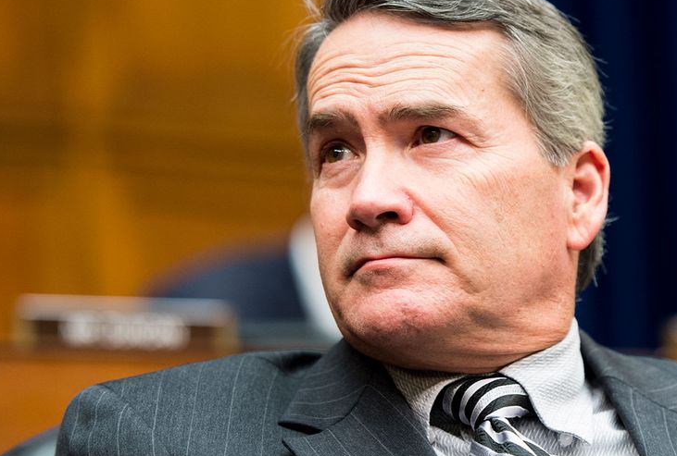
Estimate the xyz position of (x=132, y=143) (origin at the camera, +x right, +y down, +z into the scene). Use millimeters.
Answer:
(-711, -292, 8846)

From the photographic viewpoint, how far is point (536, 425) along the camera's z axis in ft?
10.9

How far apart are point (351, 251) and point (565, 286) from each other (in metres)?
0.45

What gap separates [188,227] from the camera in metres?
9.00

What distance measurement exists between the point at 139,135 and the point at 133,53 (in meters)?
0.29

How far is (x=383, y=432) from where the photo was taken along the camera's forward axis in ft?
10.4

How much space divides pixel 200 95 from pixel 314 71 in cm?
557

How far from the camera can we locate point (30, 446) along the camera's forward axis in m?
3.27

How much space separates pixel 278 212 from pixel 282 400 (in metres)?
6.07

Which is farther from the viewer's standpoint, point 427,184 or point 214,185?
point 214,185

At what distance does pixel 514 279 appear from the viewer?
331 cm

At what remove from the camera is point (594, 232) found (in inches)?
144

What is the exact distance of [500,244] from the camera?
3.28 meters

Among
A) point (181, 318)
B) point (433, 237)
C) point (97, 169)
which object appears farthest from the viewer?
point (97, 169)

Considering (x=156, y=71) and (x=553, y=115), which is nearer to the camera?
(x=553, y=115)

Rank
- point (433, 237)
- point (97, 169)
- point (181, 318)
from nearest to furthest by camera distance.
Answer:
point (433, 237) < point (181, 318) < point (97, 169)

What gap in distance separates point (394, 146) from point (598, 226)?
1.57ft

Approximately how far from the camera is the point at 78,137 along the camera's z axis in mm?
8664

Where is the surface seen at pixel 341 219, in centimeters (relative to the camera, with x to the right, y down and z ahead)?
(0, -1, 331)

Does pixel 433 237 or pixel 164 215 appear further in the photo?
pixel 164 215

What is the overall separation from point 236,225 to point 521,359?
228 inches

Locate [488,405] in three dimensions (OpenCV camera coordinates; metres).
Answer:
(0.19, 0.23, 3.24)

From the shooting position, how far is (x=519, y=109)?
11.3 feet
